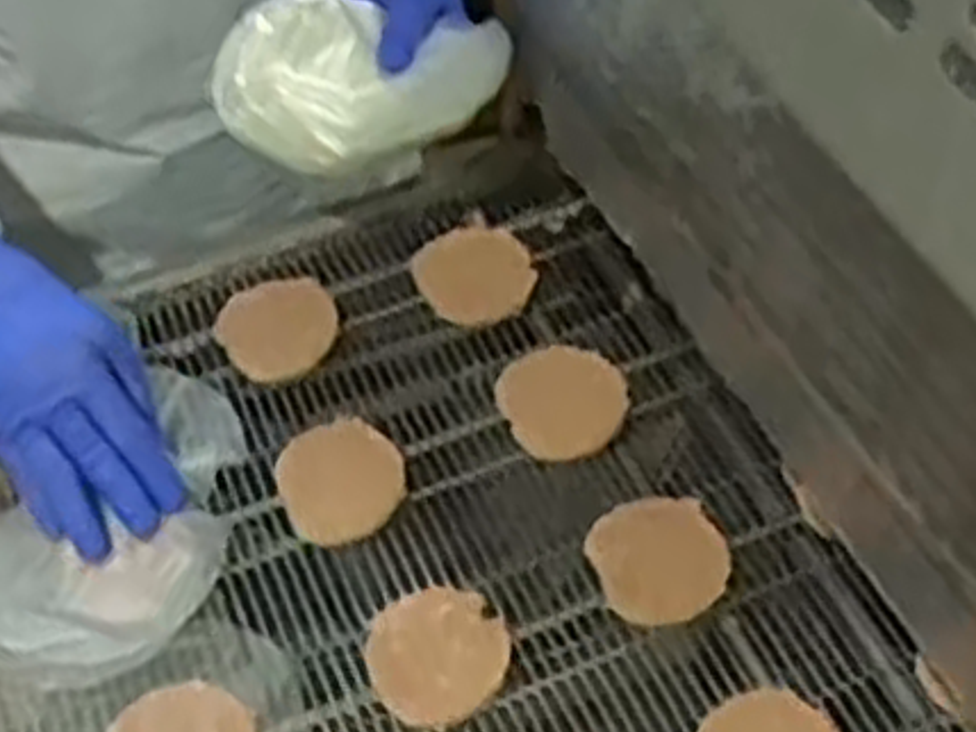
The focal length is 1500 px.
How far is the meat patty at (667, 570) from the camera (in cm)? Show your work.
Edge pixels: (585, 556), (731, 556)
True size ~ 7.0 cm
Size in pixels = 731 - 585 = 146 px
Depth = focal length * true size / size in pixels = 1500 * 7.0 / 146 = 71.9 cm
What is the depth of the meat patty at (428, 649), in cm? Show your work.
Edge pixels: (362, 650), (513, 650)
True size ~ 6.9 cm
Size in pixels = 513 - 362 = 151 px
Depth = focal length * true size / size in pixels = 1500 * 6.9 / 151 = 68.5 cm
